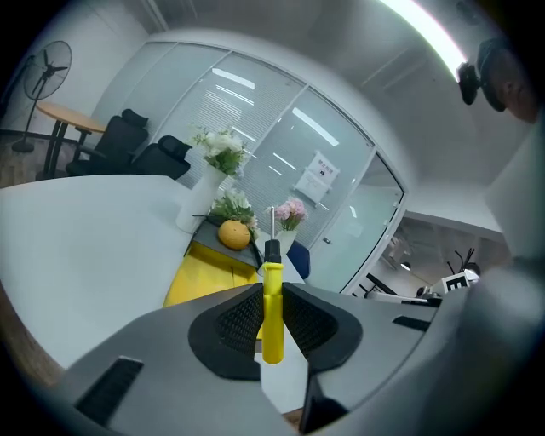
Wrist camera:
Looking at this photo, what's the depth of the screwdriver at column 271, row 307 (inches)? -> roughly 4.0 inches
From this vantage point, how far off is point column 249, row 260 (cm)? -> roughly 36.3 centimetres
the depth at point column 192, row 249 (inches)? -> roughly 12.7 inches
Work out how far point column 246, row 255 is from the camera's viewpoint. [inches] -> roughly 14.8 inches
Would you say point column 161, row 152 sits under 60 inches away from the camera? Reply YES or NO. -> YES
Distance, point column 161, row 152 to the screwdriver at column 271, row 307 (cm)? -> roughly 136.5 centimetres
